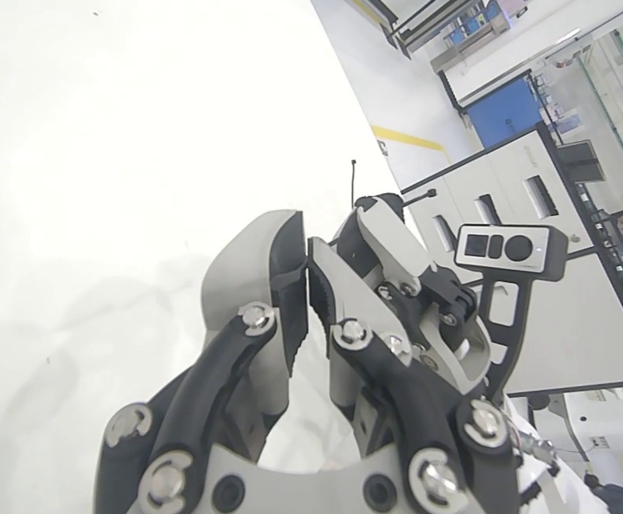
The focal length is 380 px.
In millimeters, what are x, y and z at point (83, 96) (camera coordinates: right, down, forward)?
(-144, -101, 216)

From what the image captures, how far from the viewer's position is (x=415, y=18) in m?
3.243

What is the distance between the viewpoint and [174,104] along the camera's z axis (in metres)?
0.272

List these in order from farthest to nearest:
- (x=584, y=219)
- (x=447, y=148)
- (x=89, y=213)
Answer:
(x=447, y=148) > (x=584, y=219) > (x=89, y=213)

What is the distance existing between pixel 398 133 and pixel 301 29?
2071mm

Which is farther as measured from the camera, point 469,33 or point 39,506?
point 469,33

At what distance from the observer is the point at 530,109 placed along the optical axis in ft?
12.593

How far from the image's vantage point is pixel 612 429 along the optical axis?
2299 millimetres

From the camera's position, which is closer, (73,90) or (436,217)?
(73,90)

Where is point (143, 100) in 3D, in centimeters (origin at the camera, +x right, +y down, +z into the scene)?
(-12.2, -11.5, 25.1)

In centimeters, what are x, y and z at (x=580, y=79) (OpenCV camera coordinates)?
(305.0, -203.2, 399.1)

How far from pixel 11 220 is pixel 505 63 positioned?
14.644ft

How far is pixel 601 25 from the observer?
309.3cm

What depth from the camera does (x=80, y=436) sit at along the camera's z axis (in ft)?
0.538

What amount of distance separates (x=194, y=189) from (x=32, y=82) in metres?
0.110

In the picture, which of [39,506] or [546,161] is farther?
[546,161]

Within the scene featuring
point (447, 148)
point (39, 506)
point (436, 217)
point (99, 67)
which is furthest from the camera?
point (447, 148)

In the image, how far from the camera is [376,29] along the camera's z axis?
2.857 m

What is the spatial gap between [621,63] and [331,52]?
16.496ft

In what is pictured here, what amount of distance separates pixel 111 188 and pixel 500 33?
14.743 ft

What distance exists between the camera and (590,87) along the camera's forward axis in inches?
156.26

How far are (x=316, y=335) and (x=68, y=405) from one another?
18.7 centimetres

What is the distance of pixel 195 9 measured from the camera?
1.080 feet
